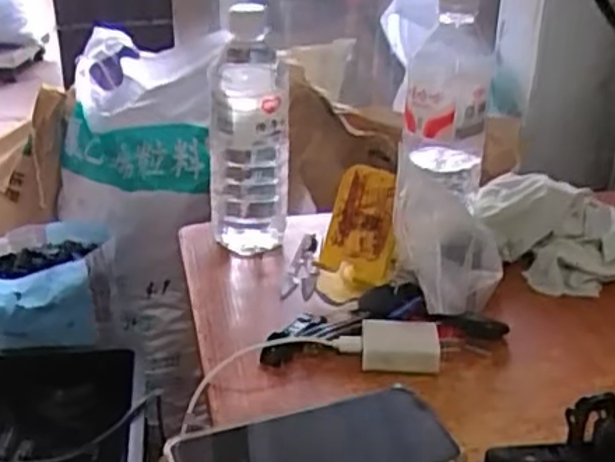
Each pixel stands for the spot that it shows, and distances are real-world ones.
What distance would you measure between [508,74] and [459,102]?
1386mm

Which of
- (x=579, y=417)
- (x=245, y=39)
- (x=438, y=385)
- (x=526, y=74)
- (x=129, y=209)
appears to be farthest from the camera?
(x=526, y=74)

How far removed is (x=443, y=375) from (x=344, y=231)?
0.15 metres

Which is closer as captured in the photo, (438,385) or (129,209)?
(438,385)

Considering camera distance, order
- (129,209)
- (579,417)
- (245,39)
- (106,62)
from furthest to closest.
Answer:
(106,62), (129,209), (245,39), (579,417)

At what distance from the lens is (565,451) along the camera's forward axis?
487 millimetres

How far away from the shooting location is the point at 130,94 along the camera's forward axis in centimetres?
138.2

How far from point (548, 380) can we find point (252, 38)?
34.8 cm

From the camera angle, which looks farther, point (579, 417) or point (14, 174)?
point (14, 174)

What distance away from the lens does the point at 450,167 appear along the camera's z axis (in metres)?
0.73

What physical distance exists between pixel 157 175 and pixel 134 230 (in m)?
0.09

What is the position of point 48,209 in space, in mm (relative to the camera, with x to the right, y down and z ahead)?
(-435, -37, 1359)

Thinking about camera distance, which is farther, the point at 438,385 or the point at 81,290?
the point at 81,290

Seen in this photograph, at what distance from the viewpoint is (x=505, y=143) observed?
1.20 metres

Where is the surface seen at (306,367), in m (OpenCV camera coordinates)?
(-0.001, 0.098, 0.594)

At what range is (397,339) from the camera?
0.59m

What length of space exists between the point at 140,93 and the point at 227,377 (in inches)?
34.34

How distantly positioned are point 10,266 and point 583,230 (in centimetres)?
77.5

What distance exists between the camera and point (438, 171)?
0.74 meters

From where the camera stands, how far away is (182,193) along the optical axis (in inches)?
49.58

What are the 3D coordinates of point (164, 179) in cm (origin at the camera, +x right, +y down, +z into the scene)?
(-22.1, -7.9, 126.5)

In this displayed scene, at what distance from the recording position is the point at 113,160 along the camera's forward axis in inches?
50.00

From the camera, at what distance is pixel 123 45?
1.41 meters
